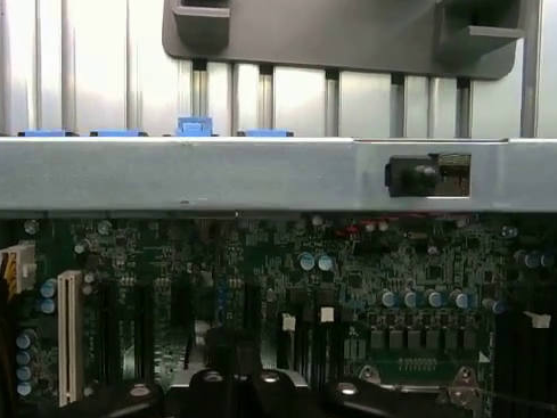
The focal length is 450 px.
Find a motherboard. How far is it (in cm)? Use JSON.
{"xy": [384, 300], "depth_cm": 24.7}
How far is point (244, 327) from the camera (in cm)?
25.3
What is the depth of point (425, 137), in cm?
27.0
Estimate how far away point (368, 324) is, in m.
0.254
